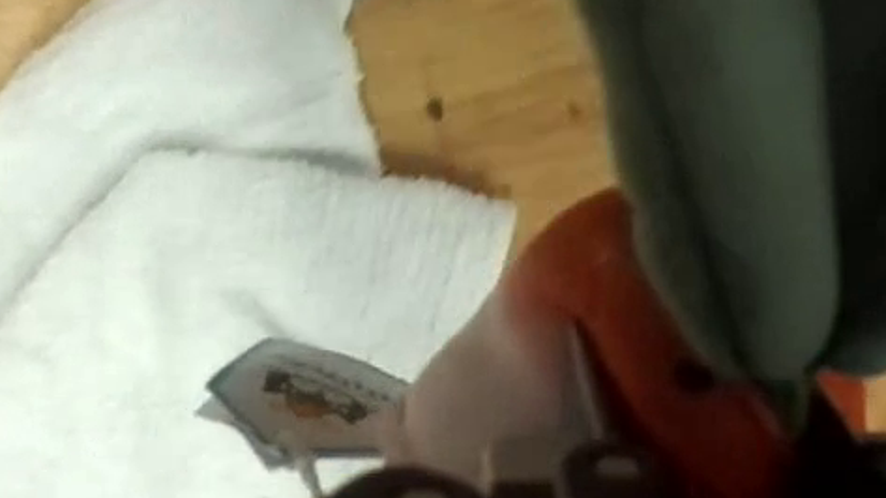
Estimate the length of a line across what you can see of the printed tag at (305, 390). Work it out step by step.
Actual size ≈ 3.2 cm
Edges: (282, 460), (320, 348)
Size in the image = √((320 - 282)² + (460 - 348)²) = 118 px
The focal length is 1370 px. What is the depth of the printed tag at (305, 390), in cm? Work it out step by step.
Depth = focal length × actual size / size in the image = 1370 × 3.2 / 118 = 37.2 cm
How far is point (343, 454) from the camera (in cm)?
37.2
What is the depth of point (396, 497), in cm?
12.0
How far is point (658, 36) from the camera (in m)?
0.145
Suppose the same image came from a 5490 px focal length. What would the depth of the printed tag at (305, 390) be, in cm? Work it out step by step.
Depth = focal length × actual size / size in the image = 5490 × 3.2 / 118 = 148.9 cm
